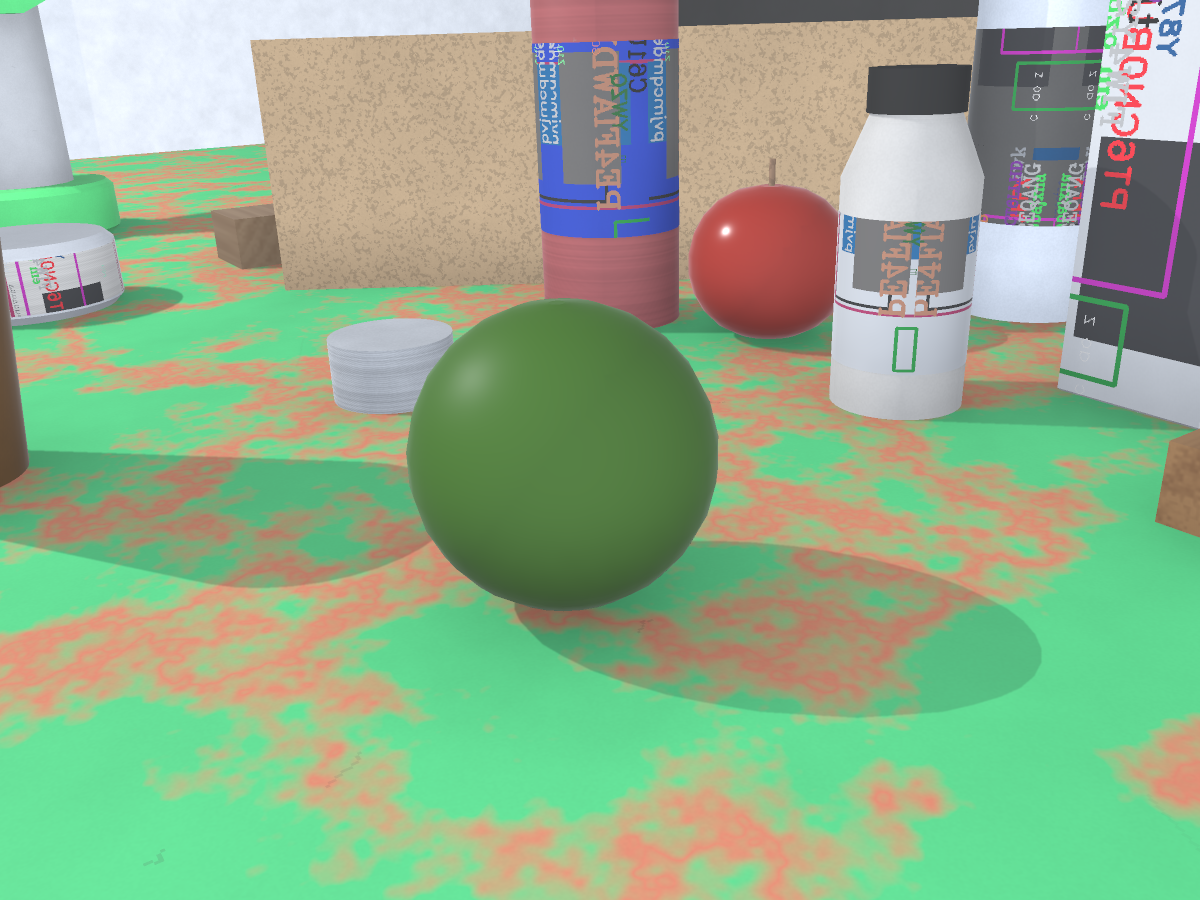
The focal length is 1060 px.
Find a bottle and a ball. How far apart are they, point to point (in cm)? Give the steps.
Bottle: at (907, 247), depth ≈ 31.8 cm
Ball: at (562, 454), depth ≈ 19.5 cm
Offset across the image ≈ 11.7 cm
Depth offset = 31.8 − 19.5 = 12.3 cm
Total distance = √(offset across the image² + depth offset²) = √(11.7² + 12.3²) = 17.0 cm
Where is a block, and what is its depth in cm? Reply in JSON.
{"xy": [247, 236], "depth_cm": 59.3}
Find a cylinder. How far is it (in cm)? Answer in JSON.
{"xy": [385, 362], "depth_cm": 35.2}
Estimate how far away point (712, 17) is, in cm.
124.3
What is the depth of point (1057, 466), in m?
0.299
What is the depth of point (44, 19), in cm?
268.2
